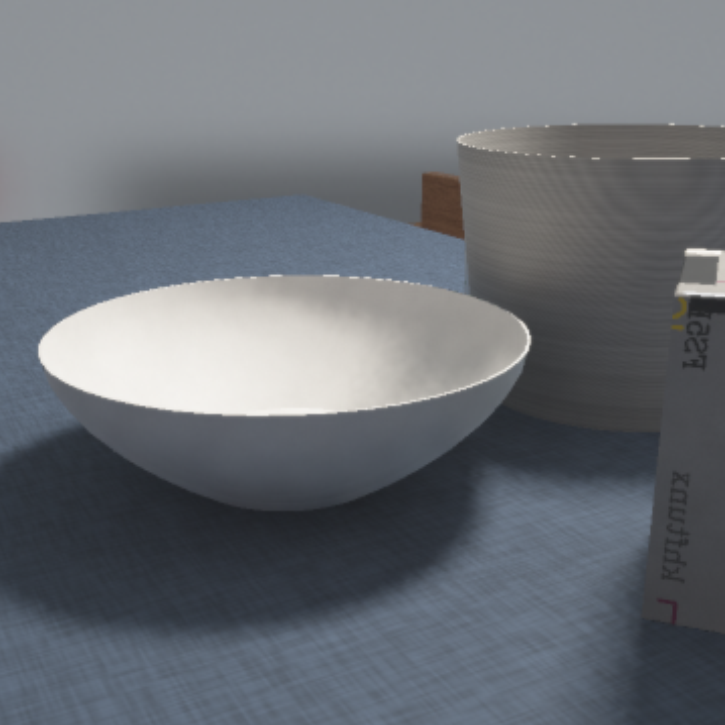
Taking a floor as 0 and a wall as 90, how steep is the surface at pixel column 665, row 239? 83 degrees
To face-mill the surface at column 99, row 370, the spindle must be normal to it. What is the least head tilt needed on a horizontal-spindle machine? 38 degrees
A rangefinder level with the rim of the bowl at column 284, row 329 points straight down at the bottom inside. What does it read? 7 centimeters
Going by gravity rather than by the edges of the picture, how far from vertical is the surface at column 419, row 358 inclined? 43 degrees
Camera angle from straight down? 72 degrees
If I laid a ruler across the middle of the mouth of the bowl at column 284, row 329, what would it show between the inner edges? 24 centimeters
